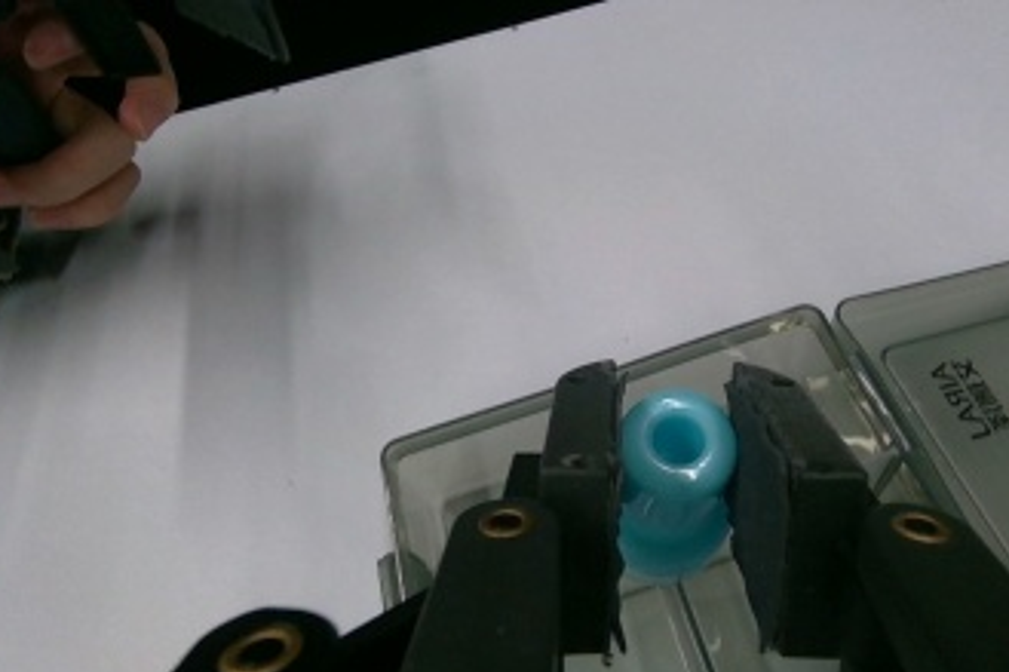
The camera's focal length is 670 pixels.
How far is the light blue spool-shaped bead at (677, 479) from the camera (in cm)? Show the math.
Real span ≈ 2.8 cm
Edge pixels: (677, 391), (677, 578)
Apparent span = 578 − 391 = 187 px
Distance = focal length × real span / apparent span = 670 × 2.8 / 187 = 10.0 cm
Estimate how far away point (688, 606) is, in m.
0.191
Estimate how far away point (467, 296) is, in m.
0.261
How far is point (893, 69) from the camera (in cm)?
30.0
